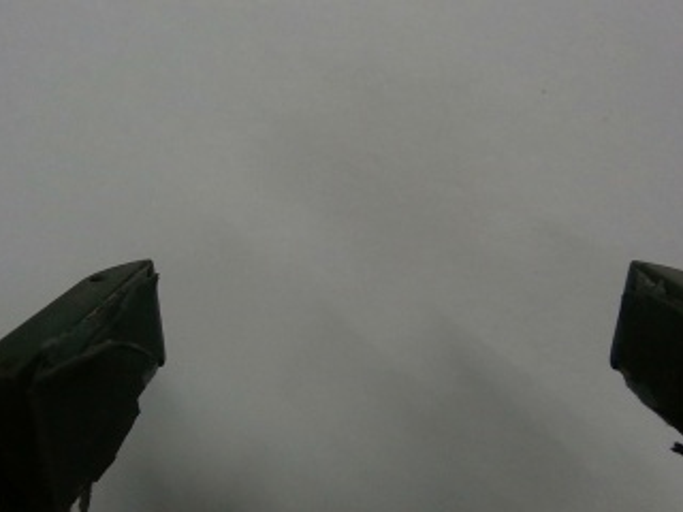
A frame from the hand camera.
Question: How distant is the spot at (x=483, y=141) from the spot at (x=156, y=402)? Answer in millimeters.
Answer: Approx. 133 mm.

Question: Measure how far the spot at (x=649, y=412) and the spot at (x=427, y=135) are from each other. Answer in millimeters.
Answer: Approx. 109 mm.

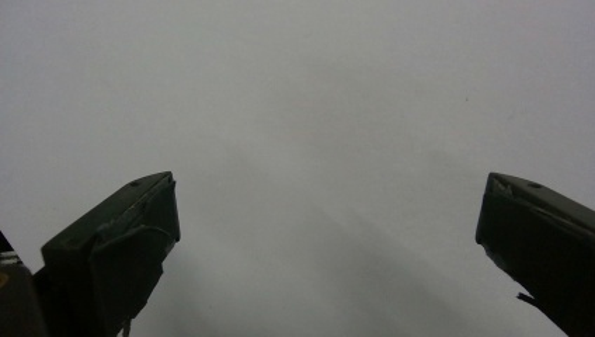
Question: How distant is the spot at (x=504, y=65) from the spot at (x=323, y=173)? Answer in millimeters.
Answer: Approx. 125 mm.

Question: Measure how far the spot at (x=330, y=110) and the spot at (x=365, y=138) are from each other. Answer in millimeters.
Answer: Approx. 25 mm.

